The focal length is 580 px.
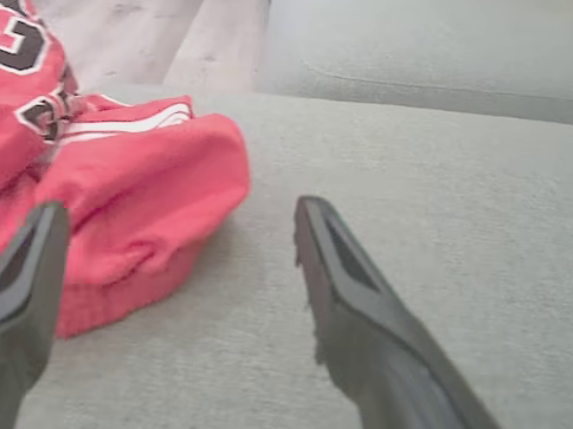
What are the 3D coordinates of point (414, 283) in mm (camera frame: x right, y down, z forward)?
(64, 35, 317)

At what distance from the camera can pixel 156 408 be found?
24.1 cm

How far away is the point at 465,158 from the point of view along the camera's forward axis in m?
0.44

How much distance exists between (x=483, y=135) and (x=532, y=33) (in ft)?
1.31

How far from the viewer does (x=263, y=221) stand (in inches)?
13.68

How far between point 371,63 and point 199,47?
3.679ft

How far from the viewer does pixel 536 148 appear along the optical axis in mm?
473

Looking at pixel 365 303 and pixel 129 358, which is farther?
pixel 129 358

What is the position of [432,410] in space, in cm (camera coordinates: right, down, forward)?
(1.6, 2.2, 7.0)

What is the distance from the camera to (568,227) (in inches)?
14.78

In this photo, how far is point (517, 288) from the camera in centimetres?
32.4

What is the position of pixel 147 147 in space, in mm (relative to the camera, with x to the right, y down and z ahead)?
(-66, -32, 271)

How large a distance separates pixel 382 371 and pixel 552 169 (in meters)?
0.41

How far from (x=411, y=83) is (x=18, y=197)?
0.53m

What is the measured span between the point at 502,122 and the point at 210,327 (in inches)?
13.81

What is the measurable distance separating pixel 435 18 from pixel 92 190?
688mm

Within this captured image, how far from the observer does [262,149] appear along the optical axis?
16.74 inches

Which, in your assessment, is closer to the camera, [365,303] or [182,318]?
[365,303]

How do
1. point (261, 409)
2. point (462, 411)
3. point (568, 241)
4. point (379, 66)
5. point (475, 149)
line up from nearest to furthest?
point (462, 411)
point (261, 409)
point (568, 241)
point (475, 149)
point (379, 66)

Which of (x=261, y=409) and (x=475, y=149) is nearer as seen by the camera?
(x=261, y=409)

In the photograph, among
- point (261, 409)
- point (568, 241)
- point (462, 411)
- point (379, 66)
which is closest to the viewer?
point (462, 411)

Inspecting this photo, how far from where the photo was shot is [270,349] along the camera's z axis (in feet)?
0.89

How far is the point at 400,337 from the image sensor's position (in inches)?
3.07
